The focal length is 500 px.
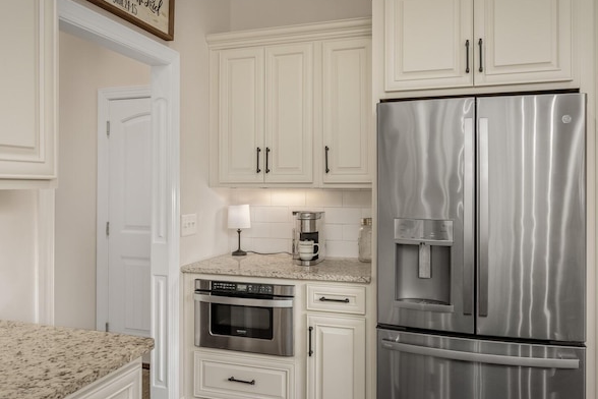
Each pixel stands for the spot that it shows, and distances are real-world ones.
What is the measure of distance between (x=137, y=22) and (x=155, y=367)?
188 centimetres

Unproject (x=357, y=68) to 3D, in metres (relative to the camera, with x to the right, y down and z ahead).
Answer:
(0.34, -0.77, 2.92)

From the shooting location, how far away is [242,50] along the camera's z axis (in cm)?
314

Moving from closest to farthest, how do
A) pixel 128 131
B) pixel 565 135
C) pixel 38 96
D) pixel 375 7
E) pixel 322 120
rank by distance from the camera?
pixel 38 96
pixel 565 135
pixel 375 7
pixel 322 120
pixel 128 131

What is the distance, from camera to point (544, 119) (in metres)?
2.17

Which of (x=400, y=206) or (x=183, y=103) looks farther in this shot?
(x=183, y=103)

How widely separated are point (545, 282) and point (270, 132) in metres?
1.74

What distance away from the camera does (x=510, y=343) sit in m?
2.23

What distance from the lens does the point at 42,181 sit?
5.05ft

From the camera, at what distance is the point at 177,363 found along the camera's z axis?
9.39 ft

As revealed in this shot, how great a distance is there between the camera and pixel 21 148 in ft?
4.70

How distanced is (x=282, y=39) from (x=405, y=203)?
1360 mm

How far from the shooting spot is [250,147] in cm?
315

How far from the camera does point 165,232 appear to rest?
2.79 m

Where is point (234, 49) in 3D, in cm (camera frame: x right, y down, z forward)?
(-41, -95, 316)

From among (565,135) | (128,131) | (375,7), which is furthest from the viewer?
(128,131)

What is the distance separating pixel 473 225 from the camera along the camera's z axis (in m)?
2.26

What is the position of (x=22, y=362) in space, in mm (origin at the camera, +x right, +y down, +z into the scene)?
(-772, 456, 1392)

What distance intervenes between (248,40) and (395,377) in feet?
6.97

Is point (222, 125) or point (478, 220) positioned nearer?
point (478, 220)

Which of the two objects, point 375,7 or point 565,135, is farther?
point 375,7

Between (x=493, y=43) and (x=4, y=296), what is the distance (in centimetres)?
234

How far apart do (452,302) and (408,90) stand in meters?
1.05
